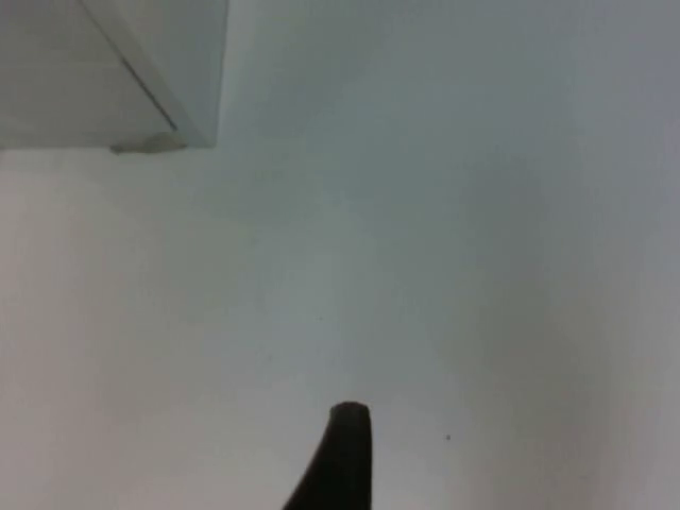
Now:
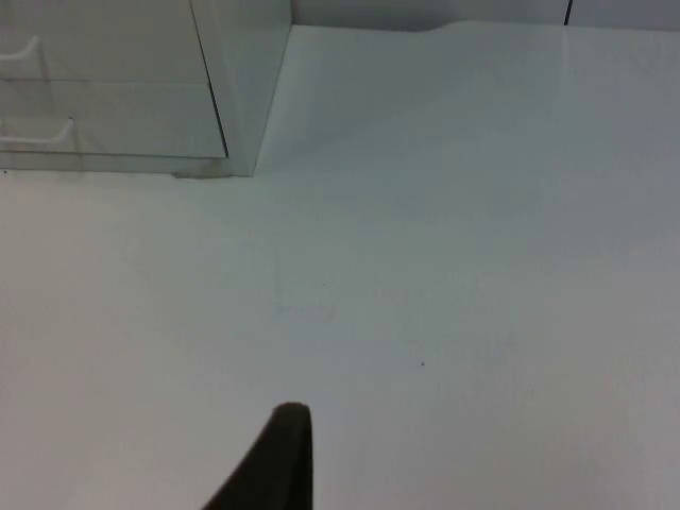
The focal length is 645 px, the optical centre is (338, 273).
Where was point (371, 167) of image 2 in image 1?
[368, 122]
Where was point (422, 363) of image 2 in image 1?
[439, 433]
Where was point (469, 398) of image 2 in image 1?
[496, 485]
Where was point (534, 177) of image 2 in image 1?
[591, 130]
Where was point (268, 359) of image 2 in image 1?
[251, 432]
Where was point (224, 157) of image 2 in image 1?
[171, 131]
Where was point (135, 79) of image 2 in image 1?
[20, 61]
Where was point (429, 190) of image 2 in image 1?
[447, 159]
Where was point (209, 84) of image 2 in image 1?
[125, 62]
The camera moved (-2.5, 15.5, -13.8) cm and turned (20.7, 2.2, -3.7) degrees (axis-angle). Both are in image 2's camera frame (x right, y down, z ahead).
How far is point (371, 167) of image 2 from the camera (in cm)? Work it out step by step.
Match in image 1: (368, 122)
Lens distortion: small
Corrected for the turn = (368, 122) rotated by (-20.7, -2.2, 3.7) degrees = (345, 360)
Parallax in y = 360 - 167 = 193 px
Pixels from centre = 360 - 273 = 87 px
Depth = (focal length * move down - pixels from centre * move ahead) / parallax = (645 * 15.5 - 87 * (-13.8)) / 193 = (9997.5 - (-1200.6)) / 193 = 11198.1 / 193 = 58.0 cm
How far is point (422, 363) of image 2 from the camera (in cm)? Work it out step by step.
Match in image 1: (439, 433)
Lens distortion: small
Corrected for the turn = (439, 433) rotated by (-20.7, -2.2, 3.7) degrees = (409, 724)
Parallax in y = 724 - 363 = 361 px
Pixels from centre = 724 - 273 = 451 px
Depth = (focal length * move down - pixels from centre * move ahead) / parallax = (645 * 15.5 - 451 * (-13.8)) / 361 = (9997.5 - (-6223.8)) / 361 = 16221.3 / 361 = 44.9 cm
